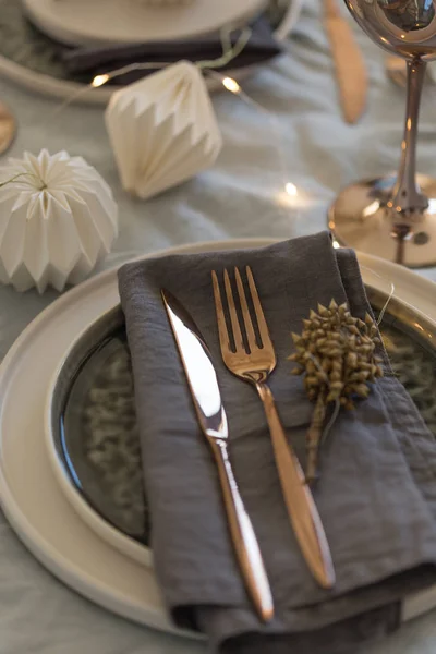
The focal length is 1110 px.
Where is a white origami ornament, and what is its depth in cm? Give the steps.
Location: (162, 130)
Endpoints: (137, 195), (189, 63)
Size in the image = √((189 − 137)² + (195 − 63)²) = 142 px
Physical size ≈ 10.2 cm
Depth = focal length × physical size / size in the image = 1110 × 10.2 / 142 = 79.7 cm
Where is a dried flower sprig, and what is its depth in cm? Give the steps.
Location: (335, 365)
Endpoints: (311, 481), (346, 304)
Size in the image = √((346 − 311)² + (481 − 304)²) = 180 px
Physical size ≈ 9.6 cm
Depth = focal length × physical size / size in the image = 1110 × 9.6 / 180 = 59.2 cm
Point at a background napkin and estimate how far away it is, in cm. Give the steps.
Location: (173, 52)
Endpoints: (67, 63), (278, 44)
Size in the image = √((278 − 67)² + (63 − 44)²) = 212 px
Physical size ≈ 17.0 cm
Depth = focal length × physical size / size in the image = 1110 × 17.0 / 212 = 89.0 cm
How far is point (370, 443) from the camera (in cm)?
57.4
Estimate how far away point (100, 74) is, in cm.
88.1
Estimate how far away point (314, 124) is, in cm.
88.3
